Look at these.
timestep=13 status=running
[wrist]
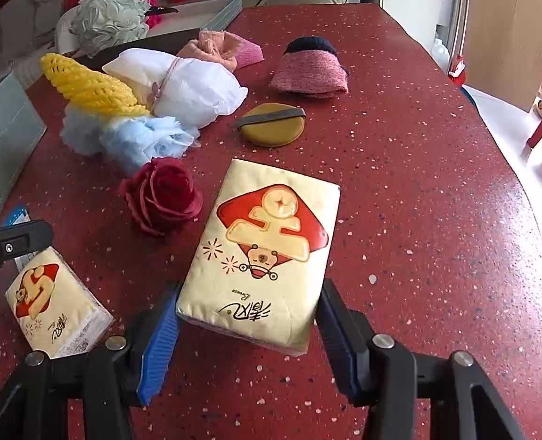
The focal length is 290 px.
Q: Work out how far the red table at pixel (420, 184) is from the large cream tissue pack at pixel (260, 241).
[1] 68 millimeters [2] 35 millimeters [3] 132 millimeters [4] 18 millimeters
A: 3
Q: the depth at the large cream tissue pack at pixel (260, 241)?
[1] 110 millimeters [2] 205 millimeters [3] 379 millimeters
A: 1
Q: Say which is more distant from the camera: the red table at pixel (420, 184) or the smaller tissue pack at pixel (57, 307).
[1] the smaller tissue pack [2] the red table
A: 2
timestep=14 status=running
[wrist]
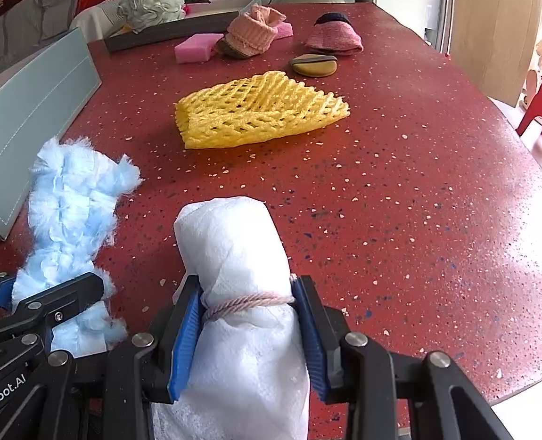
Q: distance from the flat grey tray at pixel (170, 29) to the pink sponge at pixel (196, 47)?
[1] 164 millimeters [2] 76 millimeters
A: 1
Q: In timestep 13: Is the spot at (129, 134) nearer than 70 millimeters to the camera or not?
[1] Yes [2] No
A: 2
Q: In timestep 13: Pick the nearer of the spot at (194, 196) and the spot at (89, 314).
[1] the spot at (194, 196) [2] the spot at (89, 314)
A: 2
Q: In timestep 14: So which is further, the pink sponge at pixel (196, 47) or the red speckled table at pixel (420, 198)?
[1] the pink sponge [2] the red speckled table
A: 1
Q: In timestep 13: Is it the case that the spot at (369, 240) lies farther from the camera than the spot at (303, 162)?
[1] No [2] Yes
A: 1
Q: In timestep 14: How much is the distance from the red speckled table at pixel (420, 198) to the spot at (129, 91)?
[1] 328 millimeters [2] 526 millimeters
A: 1
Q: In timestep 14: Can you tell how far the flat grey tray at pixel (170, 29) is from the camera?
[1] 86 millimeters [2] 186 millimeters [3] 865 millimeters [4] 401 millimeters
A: 4
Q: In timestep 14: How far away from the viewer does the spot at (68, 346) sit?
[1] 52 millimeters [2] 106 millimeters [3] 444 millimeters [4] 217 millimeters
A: 2
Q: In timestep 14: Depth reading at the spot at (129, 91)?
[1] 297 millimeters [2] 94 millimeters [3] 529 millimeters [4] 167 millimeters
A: 1
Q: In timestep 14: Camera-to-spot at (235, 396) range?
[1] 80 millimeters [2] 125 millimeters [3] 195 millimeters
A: 1
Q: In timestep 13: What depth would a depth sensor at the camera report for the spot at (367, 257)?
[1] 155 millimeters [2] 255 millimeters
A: 1
